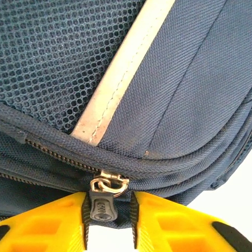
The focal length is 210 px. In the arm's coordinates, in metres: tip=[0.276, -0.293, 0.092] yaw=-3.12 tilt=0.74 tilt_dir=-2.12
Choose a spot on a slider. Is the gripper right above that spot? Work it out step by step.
Slider: pixel (108, 183)
Going straight down, the gripper lands at: (111, 201)
Offset right in the image ≈ -0.005 m
Offset up in the image ≈ 0.009 m
Image right, in the arm's axes = (cos(yaw), sin(yaw)) = (cos(-3.12), sin(-3.12)) = (-1.000, -0.022)
Image up, in the arm's axes = (-sin(yaw), cos(yaw)) = (0.022, -1.000)
Move = offset right * image right + offset up * image up = -0.005 * (-1.000, -0.022) + 0.009 * (0.022, -1.000) = (0.005, -0.009) m
Goal = tip + move = (0.276, -0.293) + (0.005, -0.009) = (0.281, -0.302) m
Length of the move = sqrt(0.005^2 + (-0.009)^2) = 0.010 m
Lined up (within 0.02 m)? 0.010 < 0.02, so yes
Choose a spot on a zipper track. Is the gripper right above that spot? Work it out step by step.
Zipper track: pixel (52, 152)
Going straight down, the gripper lands at: (111, 201)
Offset right in the image ≈ -0.028 m
Offset up in the image ≈ 0.022 m
Image right, in the arm's axes = (cos(yaw), sin(yaw)) = (cos(-3.12), sin(-3.12)) = (-1.000, -0.022)
Image up, in the arm's axes = (-sin(yaw), cos(yaw)) = (0.022, -1.000)
Move = offset right * image right + offset up * image up = -0.028 * (-1.000, -0.022) + 0.022 * (0.022, -1.000) = (0.028, -0.021) m
Goal = tip + move = (0.276, -0.293) + (0.028, -0.021) = (0.304, -0.314) m
Length of the move = sqrt(0.028^2 + (-0.021)^2) = 0.035 m
Lined up (within 0.02 m)? 0.035 >= 0.02, so no
